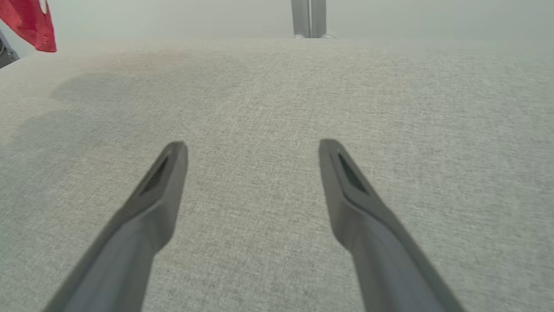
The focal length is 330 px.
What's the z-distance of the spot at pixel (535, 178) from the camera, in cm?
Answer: About 20.7cm
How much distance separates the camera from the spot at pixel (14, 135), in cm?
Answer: About 30.1cm
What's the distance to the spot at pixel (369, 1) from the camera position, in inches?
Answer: About 25.8in
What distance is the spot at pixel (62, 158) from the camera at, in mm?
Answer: About 263mm
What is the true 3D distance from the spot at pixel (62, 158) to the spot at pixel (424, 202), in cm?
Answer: About 27.5cm
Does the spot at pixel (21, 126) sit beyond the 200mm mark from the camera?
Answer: Yes
